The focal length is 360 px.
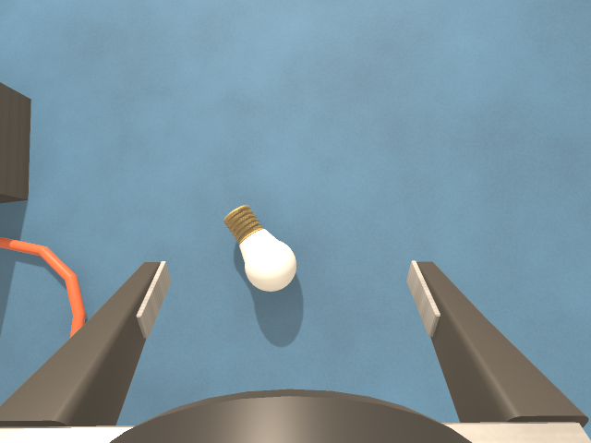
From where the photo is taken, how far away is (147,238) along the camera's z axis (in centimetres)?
15.5

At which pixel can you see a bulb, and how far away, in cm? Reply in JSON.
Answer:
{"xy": [261, 251], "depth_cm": 12.9}

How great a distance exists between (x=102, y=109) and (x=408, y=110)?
13.8 cm

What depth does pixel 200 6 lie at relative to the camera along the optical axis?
0.167 metres

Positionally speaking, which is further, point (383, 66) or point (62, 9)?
point (62, 9)

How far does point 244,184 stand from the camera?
15.2cm

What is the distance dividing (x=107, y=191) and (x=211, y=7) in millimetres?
97

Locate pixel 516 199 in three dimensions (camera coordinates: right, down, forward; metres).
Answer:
(0.085, -0.008, 0.137)

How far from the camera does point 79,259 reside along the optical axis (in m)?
0.158

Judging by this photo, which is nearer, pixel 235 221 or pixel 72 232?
pixel 235 221

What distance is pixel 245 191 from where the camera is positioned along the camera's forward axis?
0.498 feet

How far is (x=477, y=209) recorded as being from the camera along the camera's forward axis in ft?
0.453

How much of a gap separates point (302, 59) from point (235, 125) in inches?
1.62

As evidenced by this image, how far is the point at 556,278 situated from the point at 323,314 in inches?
3.41

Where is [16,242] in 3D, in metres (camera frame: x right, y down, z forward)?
(-0.124, 0.009, 0.159)

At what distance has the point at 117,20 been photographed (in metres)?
0.172

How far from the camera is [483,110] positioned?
0.469 feet
